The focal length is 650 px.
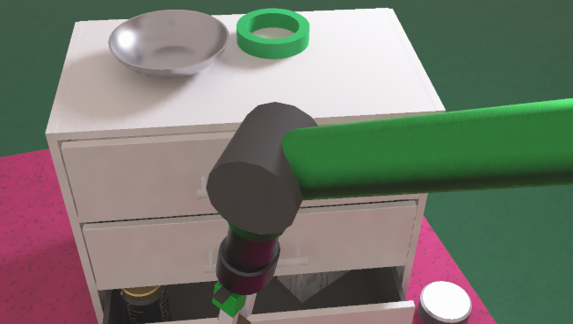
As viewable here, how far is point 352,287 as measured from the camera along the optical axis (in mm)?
1129

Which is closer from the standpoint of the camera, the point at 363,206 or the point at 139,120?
the point at 139,120

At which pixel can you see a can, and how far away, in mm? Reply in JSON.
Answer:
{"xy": [445, 306], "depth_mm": 1075}

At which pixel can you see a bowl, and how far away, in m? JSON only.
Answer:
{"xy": [169, 43], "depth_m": 0.923}

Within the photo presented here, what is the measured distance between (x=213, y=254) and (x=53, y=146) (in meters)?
0.272

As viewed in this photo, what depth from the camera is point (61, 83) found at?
2.779ft

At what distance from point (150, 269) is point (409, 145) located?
0.538 meters

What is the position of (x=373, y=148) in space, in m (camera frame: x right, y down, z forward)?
(0.069, -0.010, 0.513)

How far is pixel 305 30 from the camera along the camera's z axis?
918 mm

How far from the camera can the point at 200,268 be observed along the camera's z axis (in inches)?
36.85

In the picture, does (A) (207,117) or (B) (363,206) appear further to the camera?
(B) (363,206)

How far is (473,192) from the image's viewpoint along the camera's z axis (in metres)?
2.506

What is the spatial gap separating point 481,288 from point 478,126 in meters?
1.796

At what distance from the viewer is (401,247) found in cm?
95.8

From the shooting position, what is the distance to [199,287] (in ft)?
3.685

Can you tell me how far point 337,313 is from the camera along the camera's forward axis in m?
0.936

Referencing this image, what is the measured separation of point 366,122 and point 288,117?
2.96 inches

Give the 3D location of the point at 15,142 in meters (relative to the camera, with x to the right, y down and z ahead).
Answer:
(-1.129, -0.081, 2.694)
